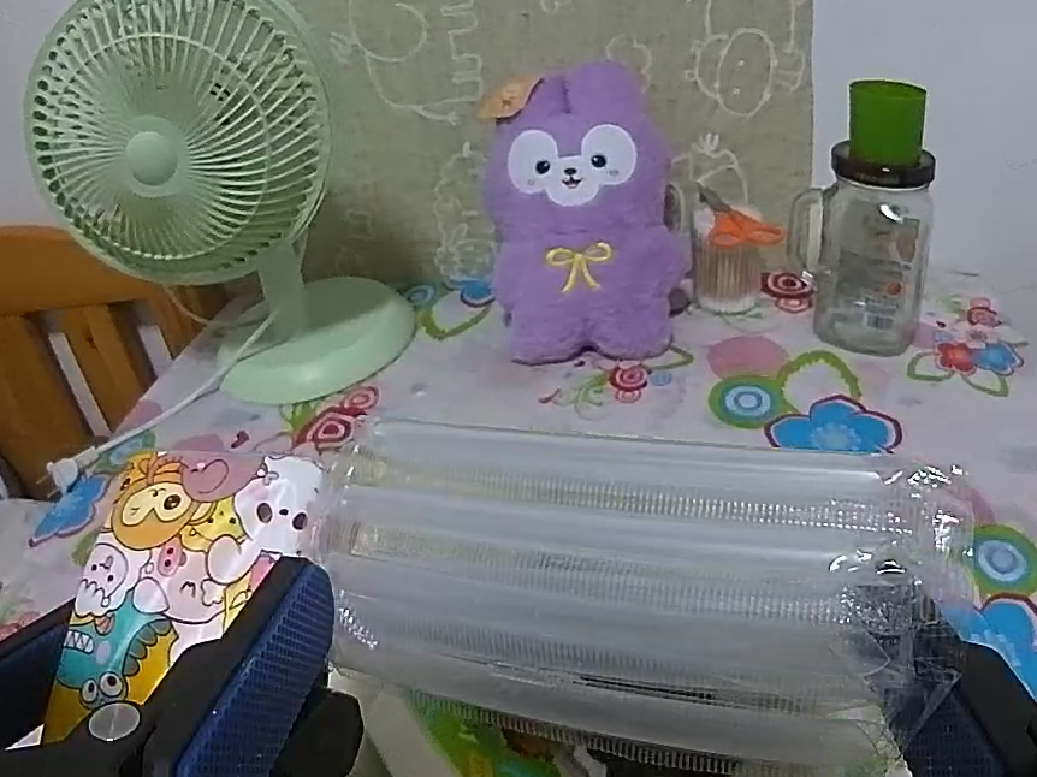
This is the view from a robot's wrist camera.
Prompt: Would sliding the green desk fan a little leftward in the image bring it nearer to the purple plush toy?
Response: no

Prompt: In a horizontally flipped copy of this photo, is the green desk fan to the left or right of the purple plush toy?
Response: right

